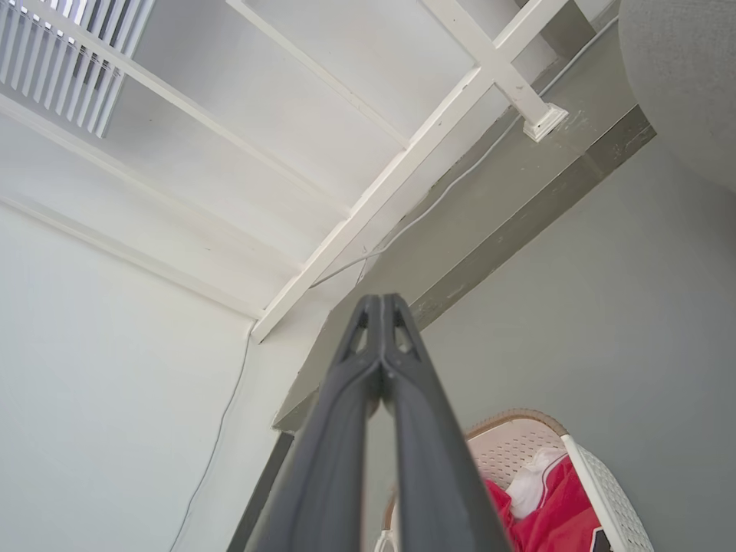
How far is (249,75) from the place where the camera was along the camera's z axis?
851 mm

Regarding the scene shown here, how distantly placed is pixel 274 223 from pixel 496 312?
2.159ft

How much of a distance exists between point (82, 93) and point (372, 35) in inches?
25.09

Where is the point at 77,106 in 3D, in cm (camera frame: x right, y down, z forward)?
(-63.0, -36.9, 78.9)

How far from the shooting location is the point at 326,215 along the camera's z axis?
1.056 m

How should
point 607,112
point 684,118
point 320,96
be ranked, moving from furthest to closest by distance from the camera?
point 320,96 → point 607,112 → point 684,118

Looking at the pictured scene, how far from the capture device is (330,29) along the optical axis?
0.806 meters

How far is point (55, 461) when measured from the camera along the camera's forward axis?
806 mm

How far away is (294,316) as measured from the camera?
108.3 cm

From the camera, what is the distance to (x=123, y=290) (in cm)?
87.5

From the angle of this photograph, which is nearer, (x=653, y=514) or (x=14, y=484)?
(x=653, y=514)

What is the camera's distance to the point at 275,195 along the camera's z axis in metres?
1.014

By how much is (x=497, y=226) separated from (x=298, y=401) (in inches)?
26.60

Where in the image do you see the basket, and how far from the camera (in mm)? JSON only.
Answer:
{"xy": [606, 491], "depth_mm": 329}

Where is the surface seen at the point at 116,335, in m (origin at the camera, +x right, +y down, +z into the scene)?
(-0.590, 0.139, 0.869)

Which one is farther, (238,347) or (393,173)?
(238,347)

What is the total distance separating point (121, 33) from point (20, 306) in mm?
604

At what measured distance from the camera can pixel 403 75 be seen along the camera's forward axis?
0.872m
